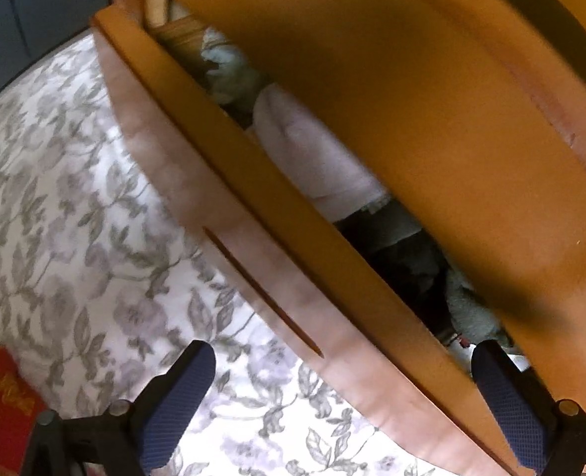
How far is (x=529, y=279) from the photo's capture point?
0.251 ft

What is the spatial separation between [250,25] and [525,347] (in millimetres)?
173

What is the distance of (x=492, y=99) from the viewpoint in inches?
2.22

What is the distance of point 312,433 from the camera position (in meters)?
0.310

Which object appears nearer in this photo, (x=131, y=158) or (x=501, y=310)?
(x=501, y=310)

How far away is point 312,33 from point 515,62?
64 millimetres

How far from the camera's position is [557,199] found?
5.6 centimetres

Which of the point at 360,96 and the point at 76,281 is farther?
the point at 76,281

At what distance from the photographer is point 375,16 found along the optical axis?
0.065 meters

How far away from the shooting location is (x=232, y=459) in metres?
0.283

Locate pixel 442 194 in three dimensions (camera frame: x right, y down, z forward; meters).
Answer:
(0.047, -0.014, 0.088)

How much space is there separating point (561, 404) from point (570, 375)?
47mm

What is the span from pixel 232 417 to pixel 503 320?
310 millimetres

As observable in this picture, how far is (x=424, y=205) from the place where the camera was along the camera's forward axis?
0.316 ft

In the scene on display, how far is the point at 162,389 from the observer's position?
0.082 metres

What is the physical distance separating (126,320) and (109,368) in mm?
64

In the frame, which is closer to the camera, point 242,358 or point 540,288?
point 540,288

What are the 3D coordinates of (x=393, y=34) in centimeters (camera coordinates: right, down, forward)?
(2.4, -5.5, 6.5)

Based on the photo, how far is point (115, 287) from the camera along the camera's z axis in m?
0.322

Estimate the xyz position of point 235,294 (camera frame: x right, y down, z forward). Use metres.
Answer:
(-0.068, 0.065, 0.349)

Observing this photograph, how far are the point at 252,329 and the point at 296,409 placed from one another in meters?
0.108

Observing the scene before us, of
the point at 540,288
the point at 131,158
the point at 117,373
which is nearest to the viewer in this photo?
the point at 540,288

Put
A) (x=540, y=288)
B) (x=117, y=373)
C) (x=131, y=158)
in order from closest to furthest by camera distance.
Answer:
(x=540, y=288) < (x=117, y=373) < (x=131, y=158)
